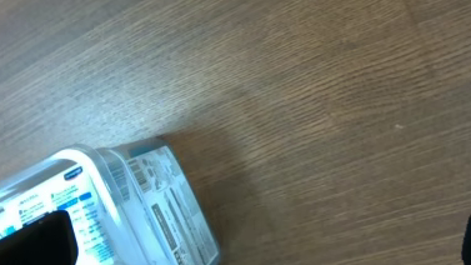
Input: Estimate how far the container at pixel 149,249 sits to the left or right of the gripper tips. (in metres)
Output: left by 0.078 m
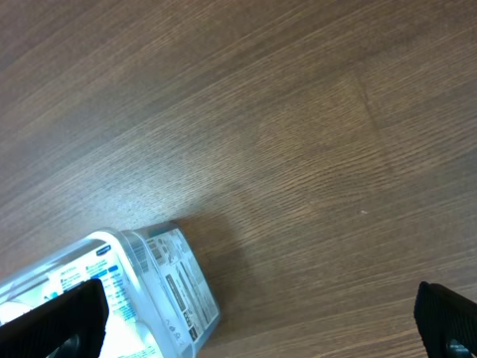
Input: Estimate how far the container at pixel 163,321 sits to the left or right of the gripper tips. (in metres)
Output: left by 0.077 m
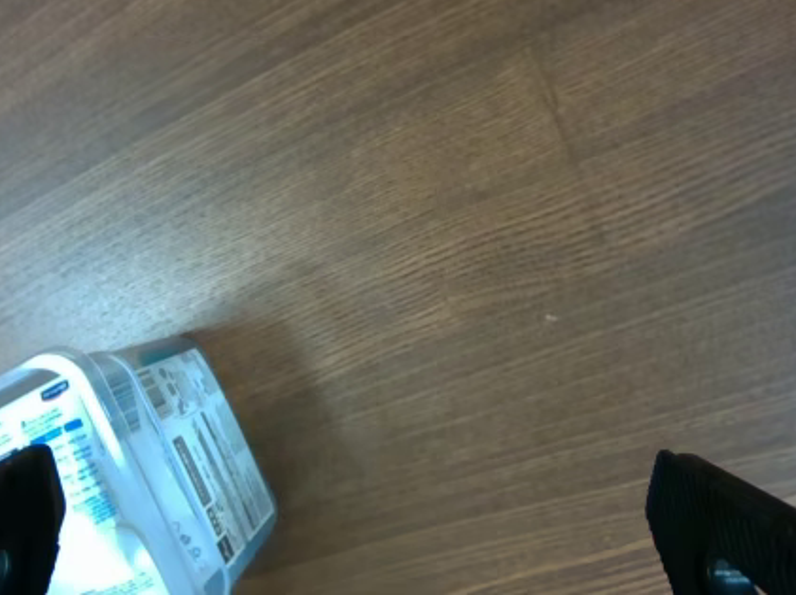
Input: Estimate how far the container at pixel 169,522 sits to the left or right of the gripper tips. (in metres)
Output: left by 0.078 m
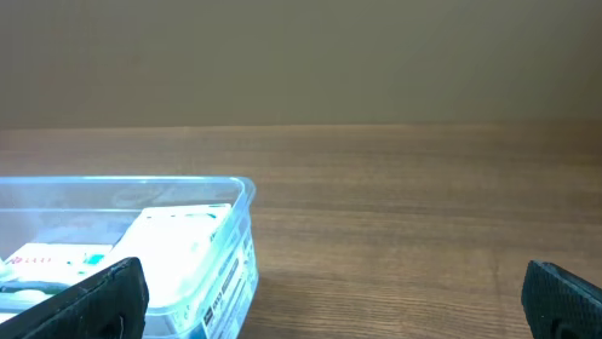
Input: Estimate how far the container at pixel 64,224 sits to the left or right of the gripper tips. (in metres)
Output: left by 0.269 m
